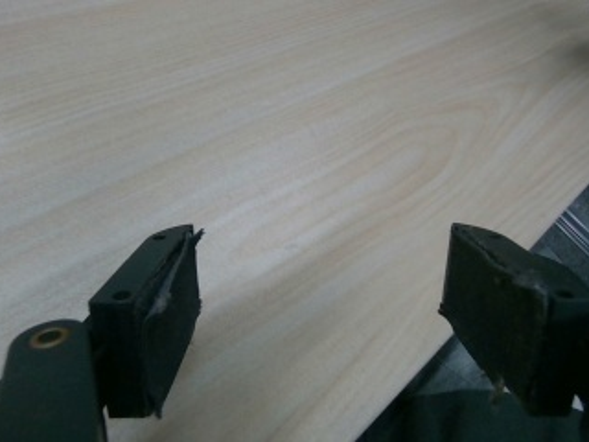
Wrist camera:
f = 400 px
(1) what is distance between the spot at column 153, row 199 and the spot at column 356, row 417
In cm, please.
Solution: Roughly 9.6 centimeters.
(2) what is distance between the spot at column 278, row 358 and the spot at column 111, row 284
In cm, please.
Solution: Roughly 6.9 centimeters.
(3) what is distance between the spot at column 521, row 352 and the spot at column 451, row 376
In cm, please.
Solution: Roughly 19.5 centimeters.
